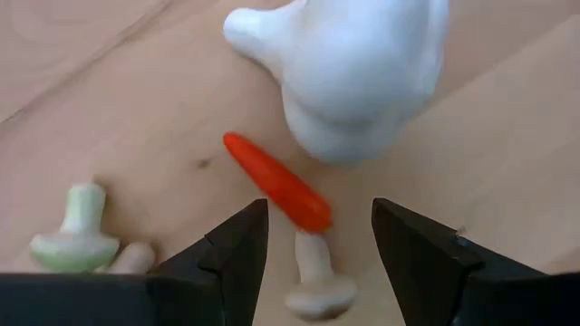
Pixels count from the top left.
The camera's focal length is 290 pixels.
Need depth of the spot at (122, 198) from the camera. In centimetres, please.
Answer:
Approximately 12.9 cm.
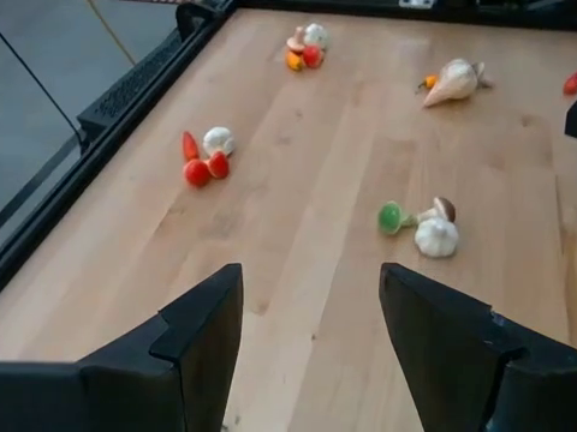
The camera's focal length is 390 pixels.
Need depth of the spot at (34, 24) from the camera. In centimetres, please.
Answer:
Approximately 286.8 cm.
